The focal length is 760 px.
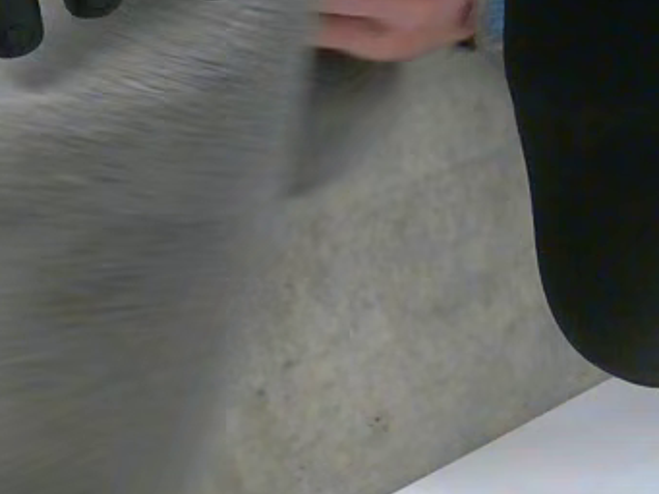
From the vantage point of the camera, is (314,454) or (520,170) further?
(520,170)

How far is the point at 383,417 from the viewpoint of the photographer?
80.5 cm

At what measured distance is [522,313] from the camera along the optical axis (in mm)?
903

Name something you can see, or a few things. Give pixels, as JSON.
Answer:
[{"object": "grey cloth", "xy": [91, 346]}]

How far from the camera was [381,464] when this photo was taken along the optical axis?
0.800m

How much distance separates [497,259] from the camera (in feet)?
2.920

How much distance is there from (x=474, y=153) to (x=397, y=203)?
121 millimetres

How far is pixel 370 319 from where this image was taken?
0.805m

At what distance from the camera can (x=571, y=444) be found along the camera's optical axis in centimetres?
79.7

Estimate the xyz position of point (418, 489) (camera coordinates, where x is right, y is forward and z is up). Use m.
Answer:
(0.089, 0.793, -0.249)

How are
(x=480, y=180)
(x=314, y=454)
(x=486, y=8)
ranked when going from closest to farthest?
(x=486, y=8) → (x=314, y=454) → (x=480, y=180)

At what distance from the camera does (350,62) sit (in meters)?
0.372

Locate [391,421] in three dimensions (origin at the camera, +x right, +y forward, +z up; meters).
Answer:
(0.063, 0.809, -0.184)

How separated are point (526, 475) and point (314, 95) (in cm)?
51.6

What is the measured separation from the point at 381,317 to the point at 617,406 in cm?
28.1

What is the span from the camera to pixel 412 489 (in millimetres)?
797

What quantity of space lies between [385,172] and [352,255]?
0.099 meters

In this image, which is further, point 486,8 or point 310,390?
point 310,390
